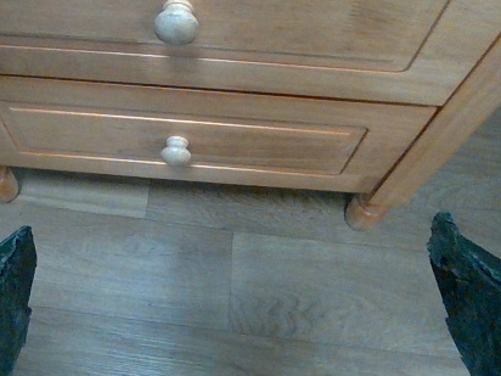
Left or right: where is the drawer at (265, 140) relative to the jaws?
Answer:
right
Say whether the knob at (176, 24) is left of the gripper. (yes/no)
Answer:
yes
How deep is the drawer at (265, 140) relative to the fingertips, in the gripper's pointing direction? Roughly is fine.
Answer:
roughly 0.28m
What's the along-axis gap between the gripper tips and the knob at (176, 24)? Roughly is fine.
Answer:
roughly 0.20m
